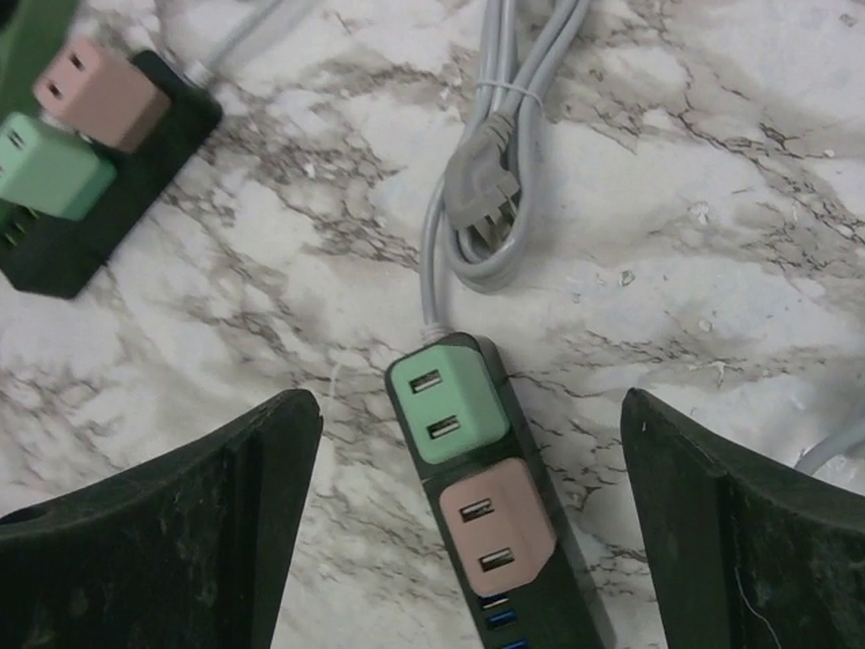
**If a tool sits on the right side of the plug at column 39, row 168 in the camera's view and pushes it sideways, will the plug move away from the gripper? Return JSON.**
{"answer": "yes"}

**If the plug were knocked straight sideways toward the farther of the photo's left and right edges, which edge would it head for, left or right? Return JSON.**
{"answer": "right"}

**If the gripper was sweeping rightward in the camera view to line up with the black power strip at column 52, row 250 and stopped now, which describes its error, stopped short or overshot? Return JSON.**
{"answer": "overshot"}

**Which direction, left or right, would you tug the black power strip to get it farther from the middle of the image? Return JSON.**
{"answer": "left"}

